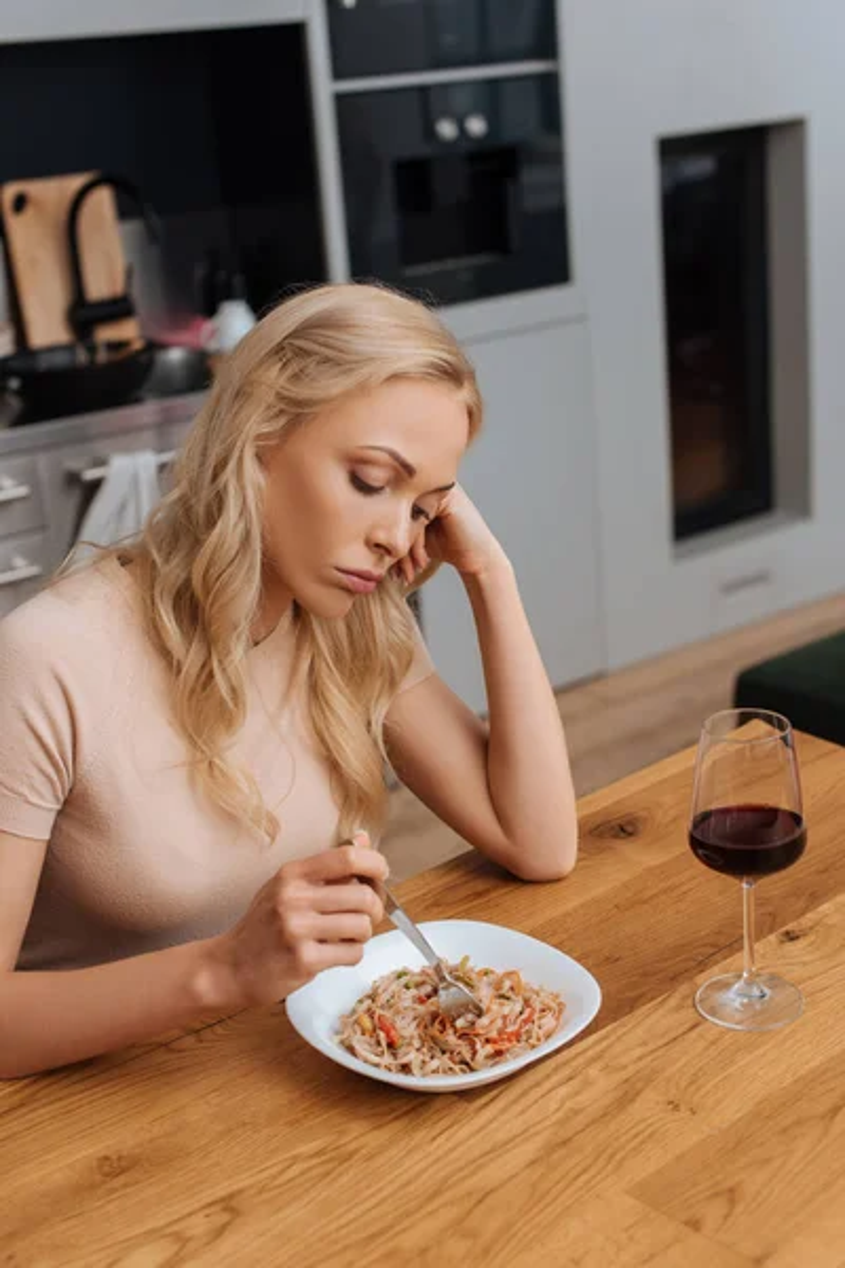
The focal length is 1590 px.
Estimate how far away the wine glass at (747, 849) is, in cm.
121.4
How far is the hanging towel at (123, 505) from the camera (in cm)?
310.0
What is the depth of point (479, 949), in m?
1.302
